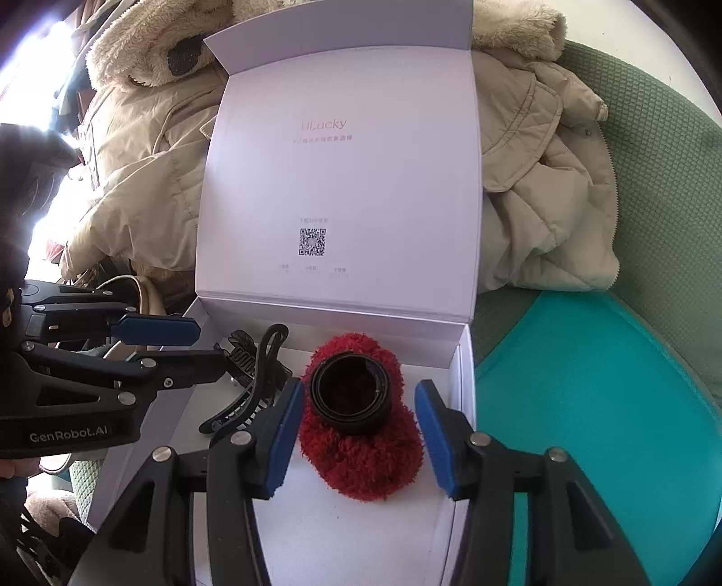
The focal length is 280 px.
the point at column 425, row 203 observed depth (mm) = 166
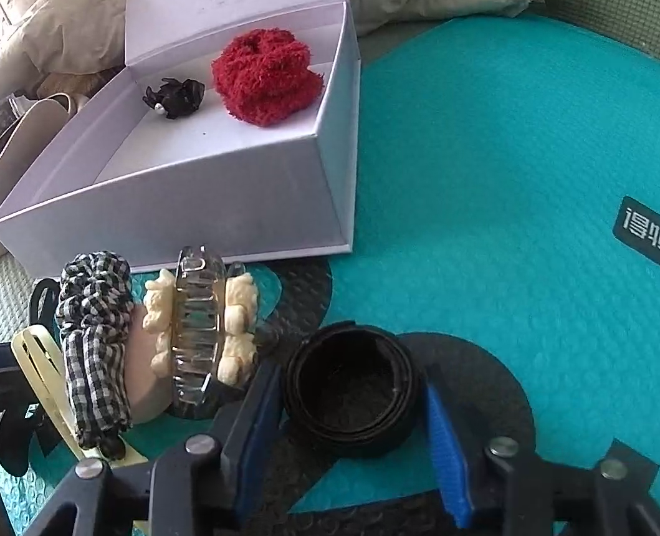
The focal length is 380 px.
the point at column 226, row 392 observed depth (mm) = 122
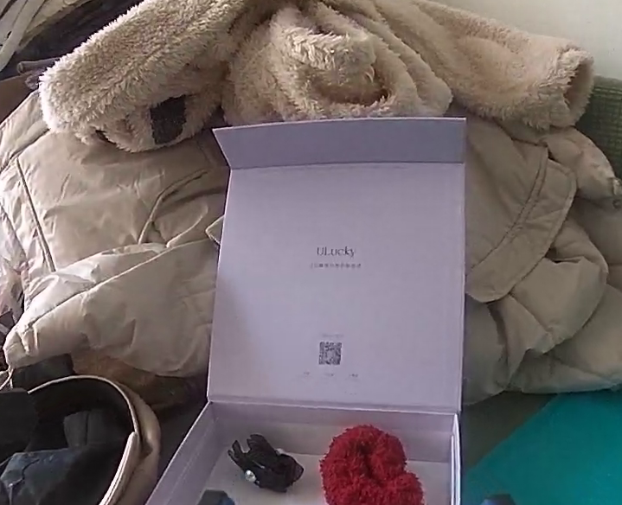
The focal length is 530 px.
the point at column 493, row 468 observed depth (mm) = 419
